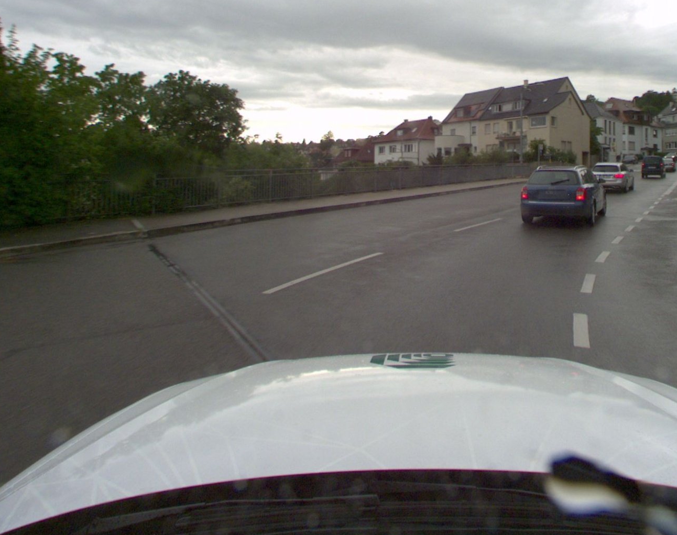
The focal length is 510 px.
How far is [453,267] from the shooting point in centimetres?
746

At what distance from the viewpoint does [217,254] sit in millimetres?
9059

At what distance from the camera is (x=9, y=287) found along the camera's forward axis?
22.3ft

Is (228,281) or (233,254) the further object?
(233,254)

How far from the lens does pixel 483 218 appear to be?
514 inches

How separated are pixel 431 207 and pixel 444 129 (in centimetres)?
6297

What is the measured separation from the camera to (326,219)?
46.7 ft

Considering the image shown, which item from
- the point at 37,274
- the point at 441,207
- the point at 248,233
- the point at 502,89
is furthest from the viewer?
the point at 502,89

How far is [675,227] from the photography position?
426 inches

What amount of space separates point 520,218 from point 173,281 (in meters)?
8.30

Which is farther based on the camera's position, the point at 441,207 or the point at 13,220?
the point at 441,207

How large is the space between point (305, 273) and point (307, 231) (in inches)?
181

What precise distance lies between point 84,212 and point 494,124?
60756 mm

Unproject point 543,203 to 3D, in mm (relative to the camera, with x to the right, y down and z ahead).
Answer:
(4686, -1378, 11054)

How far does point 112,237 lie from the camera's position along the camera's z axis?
1140 cm

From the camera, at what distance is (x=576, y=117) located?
58.5 meters

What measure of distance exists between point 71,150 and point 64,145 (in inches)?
6.8

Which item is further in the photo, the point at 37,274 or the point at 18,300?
the point at 37,274

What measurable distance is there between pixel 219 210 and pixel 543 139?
5214cm

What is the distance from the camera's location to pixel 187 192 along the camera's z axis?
16124 mm

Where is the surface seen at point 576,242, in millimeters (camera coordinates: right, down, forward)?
(4481, -408, 9162)

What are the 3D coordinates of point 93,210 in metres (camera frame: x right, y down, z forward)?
(-7.16, -1.78, 16.16)

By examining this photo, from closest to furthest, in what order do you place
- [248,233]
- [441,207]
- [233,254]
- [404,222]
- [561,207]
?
[233,254]
[561,207]
[248,233]
[404,222]
[441,207]
